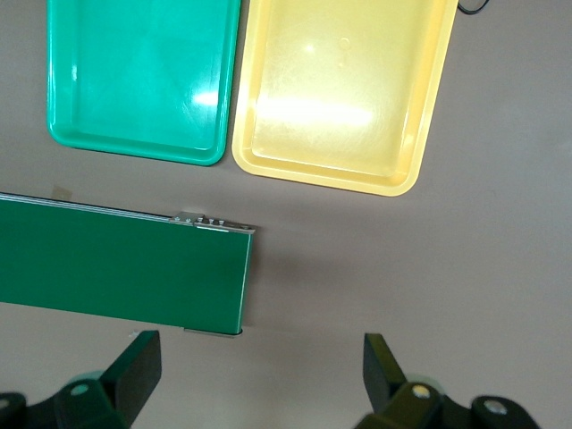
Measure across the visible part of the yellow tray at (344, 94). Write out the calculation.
Actual size ≈ 26.3 cm
Edges: (241, 75), (434, 100)
Size in pixels = √((434 − 241)² + (100 − 75)²) = 195 px
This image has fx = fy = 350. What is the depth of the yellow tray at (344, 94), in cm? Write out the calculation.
Depth = focal length × actual size ÷ size in pixels = 350 × 26.3 ÷ 195 = 47.2 cm
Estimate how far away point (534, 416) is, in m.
0.59
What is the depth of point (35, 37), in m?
0.48
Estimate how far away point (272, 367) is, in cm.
57.9
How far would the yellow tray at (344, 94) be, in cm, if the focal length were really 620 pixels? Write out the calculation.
Depth = focal length × actual size ÷ size in pixels = 620 × 26.3 ÷ 195 = 83.6 cm
